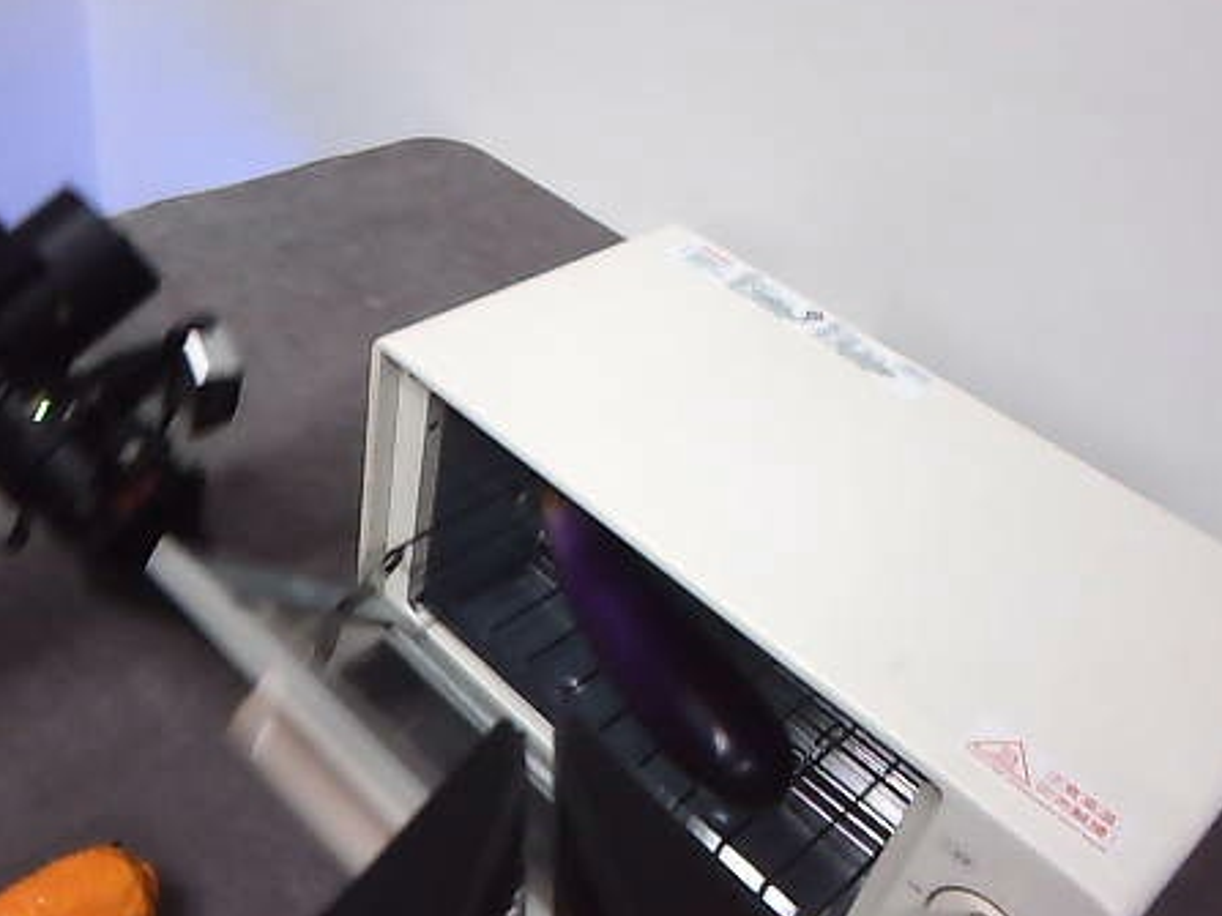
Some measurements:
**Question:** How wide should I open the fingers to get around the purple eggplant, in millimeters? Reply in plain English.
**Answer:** Side to side, the width of the purple eggplant is about 46 mm.

